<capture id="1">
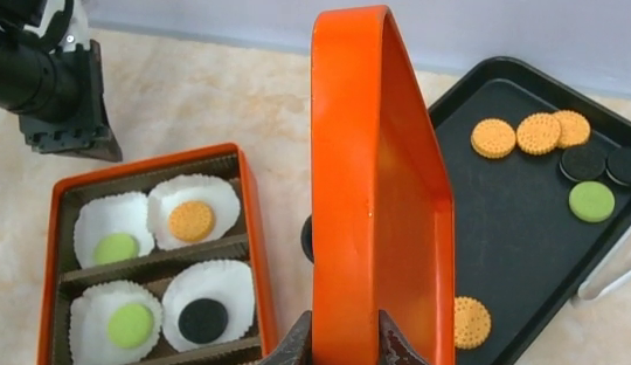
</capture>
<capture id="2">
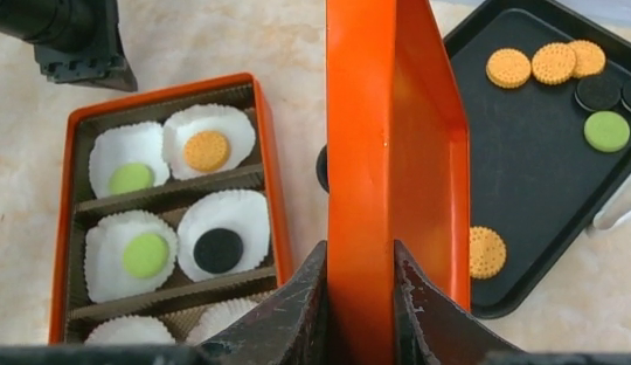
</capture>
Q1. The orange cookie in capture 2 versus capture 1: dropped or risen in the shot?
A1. risen

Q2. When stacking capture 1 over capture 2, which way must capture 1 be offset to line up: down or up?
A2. up

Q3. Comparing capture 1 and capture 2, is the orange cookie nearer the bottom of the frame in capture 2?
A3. no

